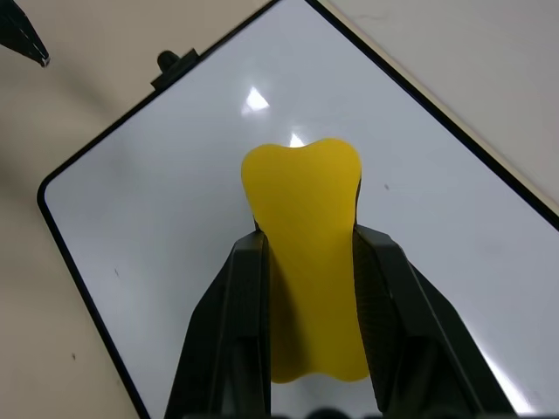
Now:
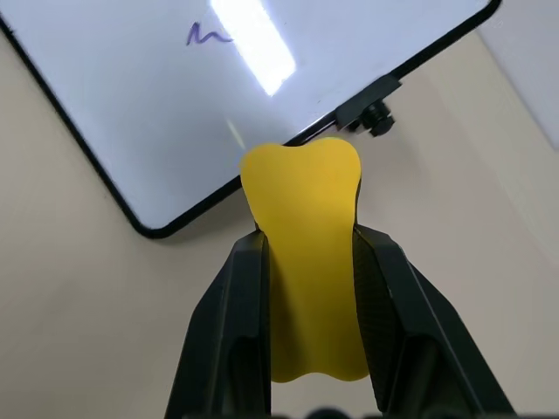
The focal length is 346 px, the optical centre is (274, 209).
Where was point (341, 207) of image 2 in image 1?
moved
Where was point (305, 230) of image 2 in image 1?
moved
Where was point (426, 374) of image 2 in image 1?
on the gripper
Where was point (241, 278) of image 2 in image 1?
on the gripper
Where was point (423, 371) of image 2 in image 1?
on the gripper
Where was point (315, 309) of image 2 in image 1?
moved
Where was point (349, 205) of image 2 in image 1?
moved
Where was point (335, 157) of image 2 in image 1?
moved
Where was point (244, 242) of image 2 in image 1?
on the gripper
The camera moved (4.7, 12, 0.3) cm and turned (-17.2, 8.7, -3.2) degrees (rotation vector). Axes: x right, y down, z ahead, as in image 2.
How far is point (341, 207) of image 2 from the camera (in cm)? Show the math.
Same point in image 1: it moved, so can't triangulate
Estimated depth ~ 9.7 cm
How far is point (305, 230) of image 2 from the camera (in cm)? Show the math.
Same point in image 1: it moved, so can't triangulate
Estimated depth ~ 9.5 cm
